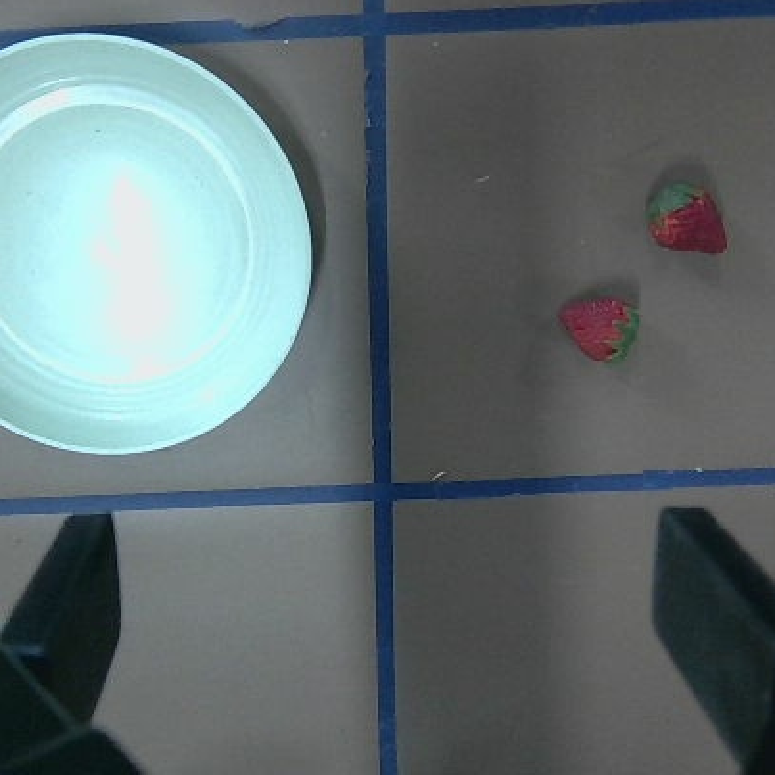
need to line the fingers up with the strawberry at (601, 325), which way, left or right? Right, as far as I can tell.
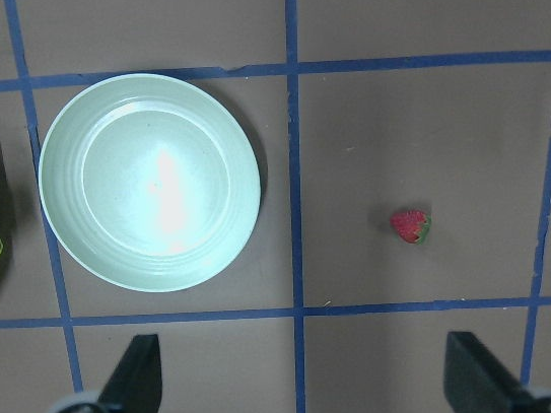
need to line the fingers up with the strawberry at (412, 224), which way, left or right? Right, as far as I can tell.
